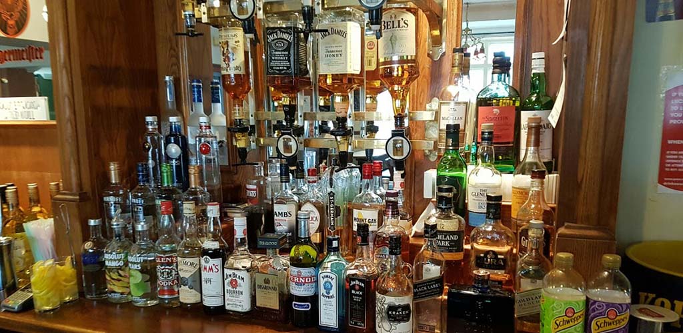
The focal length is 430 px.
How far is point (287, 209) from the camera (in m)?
1.325
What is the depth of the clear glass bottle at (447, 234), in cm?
113.3
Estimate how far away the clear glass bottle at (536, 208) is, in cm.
110.9
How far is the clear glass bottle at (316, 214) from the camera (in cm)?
132.8
